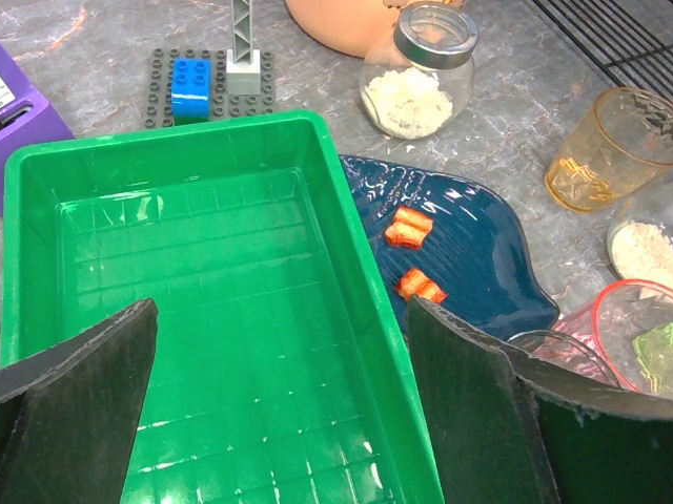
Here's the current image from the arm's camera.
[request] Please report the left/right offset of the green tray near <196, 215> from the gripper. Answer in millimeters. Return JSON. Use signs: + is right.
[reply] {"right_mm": -76}
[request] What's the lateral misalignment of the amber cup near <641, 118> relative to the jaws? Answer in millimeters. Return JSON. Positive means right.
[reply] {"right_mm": 310}
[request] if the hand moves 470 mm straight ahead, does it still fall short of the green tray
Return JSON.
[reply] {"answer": false}
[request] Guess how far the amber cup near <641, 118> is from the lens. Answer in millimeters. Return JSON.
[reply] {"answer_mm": 388}
